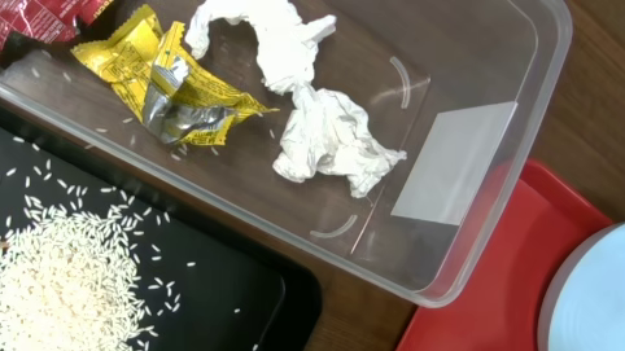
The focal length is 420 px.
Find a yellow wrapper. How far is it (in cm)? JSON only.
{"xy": [189, 108], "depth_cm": 24.1}
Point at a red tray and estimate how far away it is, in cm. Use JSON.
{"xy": [480, 330], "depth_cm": 35.3}
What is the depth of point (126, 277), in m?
0.27
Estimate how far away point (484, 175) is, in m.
0.24
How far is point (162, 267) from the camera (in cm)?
27.2
